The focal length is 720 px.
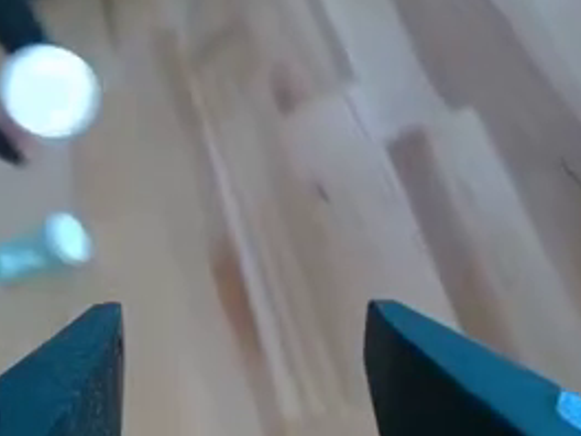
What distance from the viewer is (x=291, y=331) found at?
1.117 feet

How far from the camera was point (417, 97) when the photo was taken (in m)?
0.357

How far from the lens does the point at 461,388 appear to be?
0.264 feet

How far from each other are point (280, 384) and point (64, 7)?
0.967 ft

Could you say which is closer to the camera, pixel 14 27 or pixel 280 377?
pixel 14 27

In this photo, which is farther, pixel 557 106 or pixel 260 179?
pixel 260 179

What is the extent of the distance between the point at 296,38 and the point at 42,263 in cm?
19.2

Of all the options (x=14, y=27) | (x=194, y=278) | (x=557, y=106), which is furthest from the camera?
(x=194, y=278)

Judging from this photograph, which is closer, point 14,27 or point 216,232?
point 14,27

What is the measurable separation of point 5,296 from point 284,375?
0.597 ft

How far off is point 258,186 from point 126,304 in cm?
9.5

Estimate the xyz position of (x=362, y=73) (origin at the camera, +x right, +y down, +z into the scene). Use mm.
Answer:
(35, -74, 371)

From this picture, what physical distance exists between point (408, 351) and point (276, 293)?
259 mm

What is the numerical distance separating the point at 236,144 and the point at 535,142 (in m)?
0.146

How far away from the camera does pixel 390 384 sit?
0.323 ft

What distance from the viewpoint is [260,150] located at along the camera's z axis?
37.7 cm

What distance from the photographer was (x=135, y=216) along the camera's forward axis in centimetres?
39.0

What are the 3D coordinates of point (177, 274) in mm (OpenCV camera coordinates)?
(-60, 29, 370)

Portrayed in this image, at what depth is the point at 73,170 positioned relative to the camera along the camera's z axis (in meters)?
0.416

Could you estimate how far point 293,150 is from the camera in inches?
14.60

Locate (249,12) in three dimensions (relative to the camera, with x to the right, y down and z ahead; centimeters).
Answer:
(-2.4, -11.8, 40.9)

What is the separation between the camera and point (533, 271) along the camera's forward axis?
0.315m

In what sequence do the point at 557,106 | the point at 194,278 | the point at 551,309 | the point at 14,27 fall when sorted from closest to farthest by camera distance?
the point at 14,27 < the point at 551,309 < the point at 557,106 < the point at 194,278
